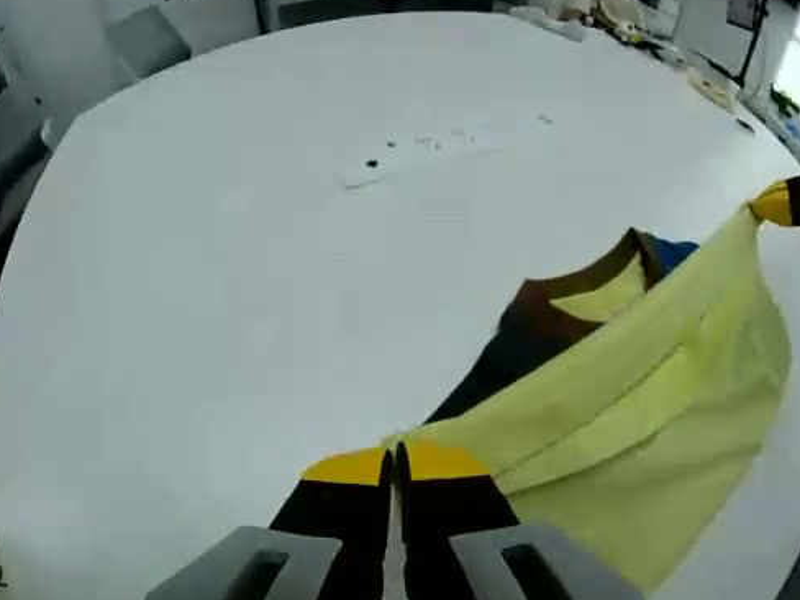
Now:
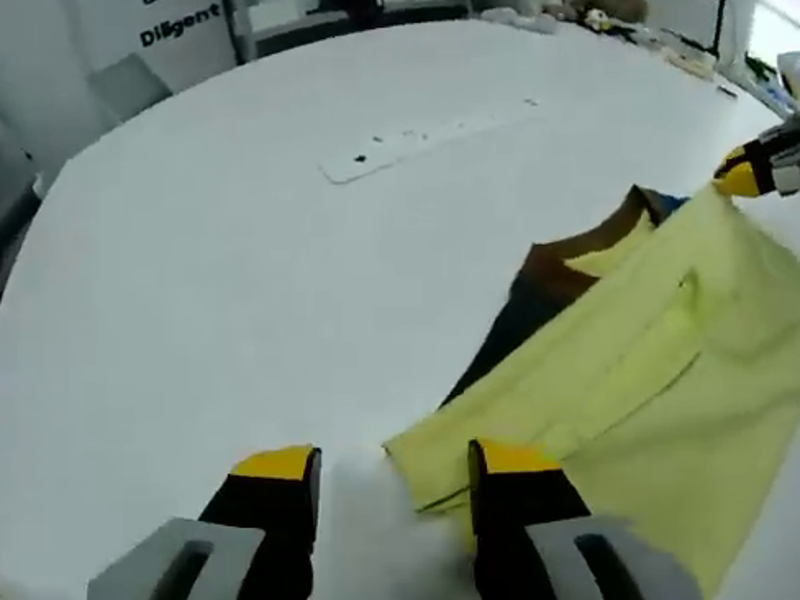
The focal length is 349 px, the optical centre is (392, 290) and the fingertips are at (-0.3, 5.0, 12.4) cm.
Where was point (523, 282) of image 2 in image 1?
[512, 317]
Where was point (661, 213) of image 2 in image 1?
[653, 259]
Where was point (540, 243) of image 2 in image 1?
[532, 279]
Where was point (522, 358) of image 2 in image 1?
[512, 396]
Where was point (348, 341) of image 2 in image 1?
[344, 351]
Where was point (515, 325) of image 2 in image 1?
[502, 358]
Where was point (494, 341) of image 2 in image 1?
[477, 369]
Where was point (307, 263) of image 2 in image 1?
[313, 268]
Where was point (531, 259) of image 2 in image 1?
[521, 295]
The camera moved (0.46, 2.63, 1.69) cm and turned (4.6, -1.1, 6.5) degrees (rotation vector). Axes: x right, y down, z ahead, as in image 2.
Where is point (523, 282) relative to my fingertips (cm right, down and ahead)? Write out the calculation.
Same point in image 1: (512, 317)
Lens distortion: small
With the camera's turn undone = (512, 317) rotated by (-4.6, 1.1, -6.5) degrees = (524, 331)
Parallax in y = 331 - 282 = 49 px
Pixels from centre = 331 - 290 = 41 px
Depth = (focal length * move down - pixels from centre * move ahead) / parallax = (349 * 2.63 - 41 * 1.69) / 49 = (917.87 - 69.29) / 49 = 848.58 / 49 = 17.3 cm
Right of the camera: about 6.8 cm
Down from the camera: about -0.4 cm
Offset = (right, down, depth) - fingertips = (6.8, -0.4, 17.3) - (-0.3, 5.0, 12.4) = (7.1, -5.4, 4.9) cm
If I closed now, would that point be between the fingertips? no
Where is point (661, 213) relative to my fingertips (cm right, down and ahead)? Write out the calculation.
Same point in image 1: (653, 259)
Lens distortion: too large to triangulate
Depth: about 20.0 cm
Right of the camera: about 20.3 cm
Down from the camera: about -5.8 cm
Offset = (right, down, depth) - fingertips = (20.3, -5.8, 20.0) - (-0.3, 5.0, 12.4) = (20.6, -10.8, 7.6) cm
If I closed now, would that point be between the fingertips? no
